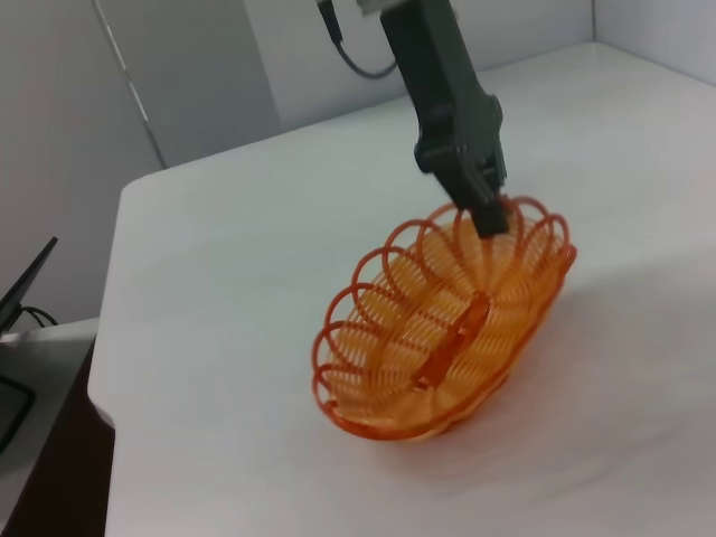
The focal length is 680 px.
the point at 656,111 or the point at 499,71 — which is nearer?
the point at 656,111

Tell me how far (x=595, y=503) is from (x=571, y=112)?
18.20 inches

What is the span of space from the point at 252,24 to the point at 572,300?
516 mm

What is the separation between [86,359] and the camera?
3.003ft

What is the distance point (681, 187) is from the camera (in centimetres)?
50.9

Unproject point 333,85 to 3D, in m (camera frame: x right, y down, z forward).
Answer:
(-0.037, -0.221, 0.811)

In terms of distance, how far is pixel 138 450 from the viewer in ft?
1.328

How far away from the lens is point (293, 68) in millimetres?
794

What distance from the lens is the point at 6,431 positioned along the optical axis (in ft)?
2.685

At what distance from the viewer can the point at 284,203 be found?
25.71 inches

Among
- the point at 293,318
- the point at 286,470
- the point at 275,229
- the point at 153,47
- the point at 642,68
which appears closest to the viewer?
the point at 286,470

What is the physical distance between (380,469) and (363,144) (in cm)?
45.2

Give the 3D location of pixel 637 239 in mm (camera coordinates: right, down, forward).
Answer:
(186, -21, 466)

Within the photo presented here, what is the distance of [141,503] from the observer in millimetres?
368

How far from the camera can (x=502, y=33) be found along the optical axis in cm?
81.3

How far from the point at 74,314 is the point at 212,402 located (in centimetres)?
97.9

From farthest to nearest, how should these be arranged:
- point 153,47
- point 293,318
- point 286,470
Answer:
1. point 153,47
2. point 293,318
3. point 286,470

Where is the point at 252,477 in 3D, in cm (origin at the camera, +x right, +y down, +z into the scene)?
(-6.1, 11.1, 36.5)

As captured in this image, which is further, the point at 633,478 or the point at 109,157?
the point at 109,157

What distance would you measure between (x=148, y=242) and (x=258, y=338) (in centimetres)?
23.4

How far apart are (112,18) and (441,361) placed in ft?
2.855

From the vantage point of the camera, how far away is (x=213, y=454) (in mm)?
386

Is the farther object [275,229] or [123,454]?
[275,229]
